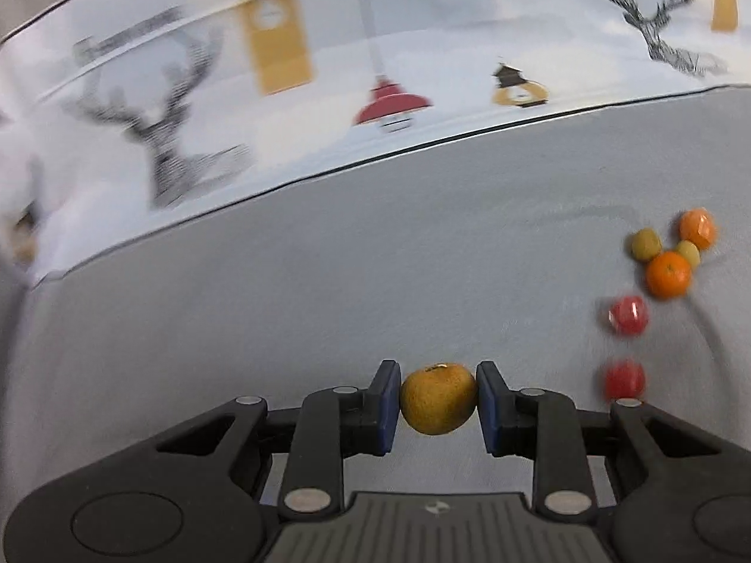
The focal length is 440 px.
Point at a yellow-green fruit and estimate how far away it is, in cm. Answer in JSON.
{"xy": [438, 397], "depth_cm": 12.8}
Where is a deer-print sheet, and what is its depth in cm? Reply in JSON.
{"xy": [286, 46], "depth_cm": 40.0}
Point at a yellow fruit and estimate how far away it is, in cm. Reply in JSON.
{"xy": [686, 247], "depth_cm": 32.7}
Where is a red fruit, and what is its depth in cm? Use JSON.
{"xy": [623, 376], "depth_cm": 27.5}
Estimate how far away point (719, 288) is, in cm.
32.1
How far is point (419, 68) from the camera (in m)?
0.446
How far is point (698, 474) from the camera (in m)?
0.060
